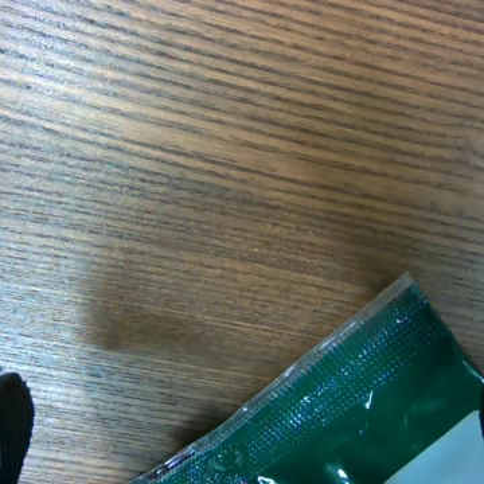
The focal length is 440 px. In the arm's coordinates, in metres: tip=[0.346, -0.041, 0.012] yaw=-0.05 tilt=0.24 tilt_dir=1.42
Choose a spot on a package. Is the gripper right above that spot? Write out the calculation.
Package: pixel (346, 422)
Spot straight below the gripper: (253, 346)
Error right in the image ≈ 0.026 m
Error up in the image ≈ -0.021 m
Image right, in the arm's axes = (cos(yaw), sin(yaw)) = (cos(-0.05), sin(-0.05)) = (0.999, -0.050)
Image up, in the arm's axes = (-sin(yaw), cos(yaw)) = (0.050, 0.999)
Move = error right * image right + error up * image up = 0.026 * (0.999, -0.050) + (-0.021) * (0.050, 0.999) = (0.025, -0.022) m
Target = tip + move = (0.346, -0.041) + (0.025, -0.022) = (0.371, -0.063) m
Length of the move = sqrt(0.025^2 + (-0.022)^2) = 0.033 m
Lined up (within 0.02 m)? 0.033 >= 0.02, so no
